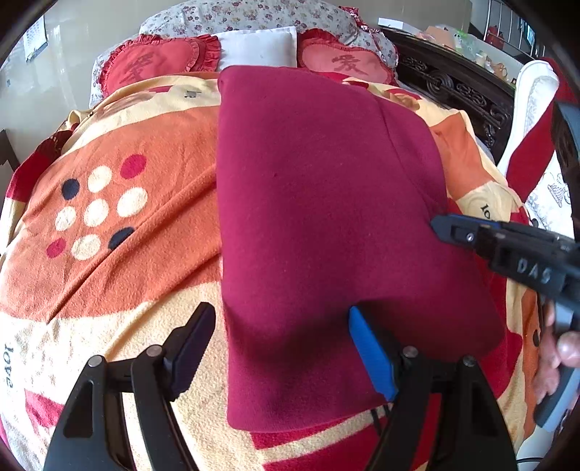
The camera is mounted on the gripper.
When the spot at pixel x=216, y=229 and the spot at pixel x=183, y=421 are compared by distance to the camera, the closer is the spot at pixel x=183, y=421.
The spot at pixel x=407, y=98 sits 38.5 cm from the camera.
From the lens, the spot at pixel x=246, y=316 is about 10.5 cm away.
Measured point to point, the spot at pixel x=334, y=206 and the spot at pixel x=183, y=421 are 16.4 cm apart.
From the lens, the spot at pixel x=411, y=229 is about 12.7 cm away.
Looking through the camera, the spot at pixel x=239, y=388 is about 9.9 cm away.
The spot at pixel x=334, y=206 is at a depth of 11.9 cm.
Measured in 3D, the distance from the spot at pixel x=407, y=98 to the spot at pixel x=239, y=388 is 62.5 cm.
